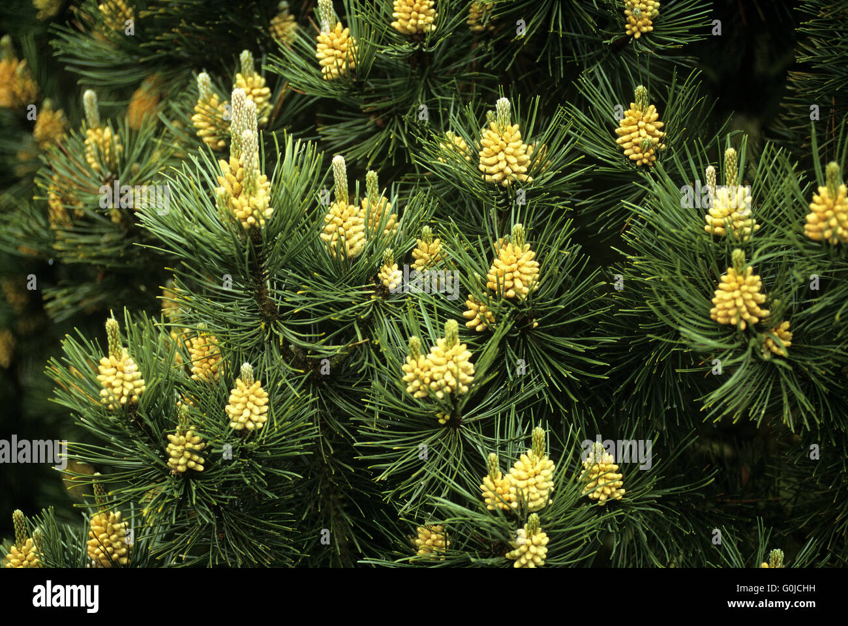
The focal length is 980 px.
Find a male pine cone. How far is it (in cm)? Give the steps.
Location: (503, 150)
Endpoints: (499, 99), (507, 186)
Apparent span = √((507 − 499)² + (186 − 99)²) = 87 px
Actual span ≈ 4.8 cm
Depth = focal length × actual span ÷ apparent span = 980 × 4.8 ÷ 87 = 54.1 cm
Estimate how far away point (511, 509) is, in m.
0.501
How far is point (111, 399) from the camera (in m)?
0.509
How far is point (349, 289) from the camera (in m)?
0.545
